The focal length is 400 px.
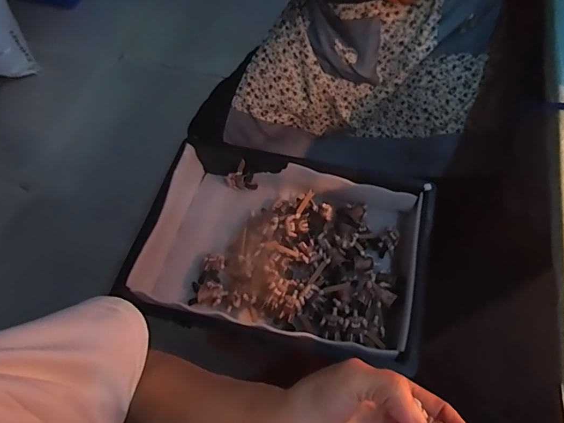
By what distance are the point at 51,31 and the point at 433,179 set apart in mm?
1690

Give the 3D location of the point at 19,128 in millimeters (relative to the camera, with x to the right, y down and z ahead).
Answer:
(-905, -289, 1466)

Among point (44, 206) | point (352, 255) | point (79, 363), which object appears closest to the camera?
point (79, 363)

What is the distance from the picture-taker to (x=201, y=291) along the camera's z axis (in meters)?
0.659

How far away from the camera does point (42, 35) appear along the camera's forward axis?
1.672 meters

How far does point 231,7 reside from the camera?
1471 millimetres

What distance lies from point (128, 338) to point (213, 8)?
1.531 metres

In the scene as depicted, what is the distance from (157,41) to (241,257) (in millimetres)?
1261

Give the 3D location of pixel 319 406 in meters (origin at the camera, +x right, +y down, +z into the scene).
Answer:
(0.022, 0.114, 0.230)

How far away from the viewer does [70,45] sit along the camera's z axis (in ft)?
5.423

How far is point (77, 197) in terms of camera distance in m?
1.408

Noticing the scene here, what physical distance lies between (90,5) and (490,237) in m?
1.860

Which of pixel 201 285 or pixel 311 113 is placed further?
pixel 311 113

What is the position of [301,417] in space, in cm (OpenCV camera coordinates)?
(1.2, 12.2, 23.3)

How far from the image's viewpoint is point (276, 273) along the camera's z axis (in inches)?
26.06

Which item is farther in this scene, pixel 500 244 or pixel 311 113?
pixel 311 113

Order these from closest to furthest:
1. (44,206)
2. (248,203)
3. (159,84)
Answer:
(248,203)
(44,206)
(159,84)

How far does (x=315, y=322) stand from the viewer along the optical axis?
61.5 centimetres

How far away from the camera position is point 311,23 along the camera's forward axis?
0.723 metres

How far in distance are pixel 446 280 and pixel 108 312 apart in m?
0.594

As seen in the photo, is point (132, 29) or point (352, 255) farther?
point (132, 29)

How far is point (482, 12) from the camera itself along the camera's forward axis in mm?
642

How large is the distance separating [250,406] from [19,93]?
1670 millimetres
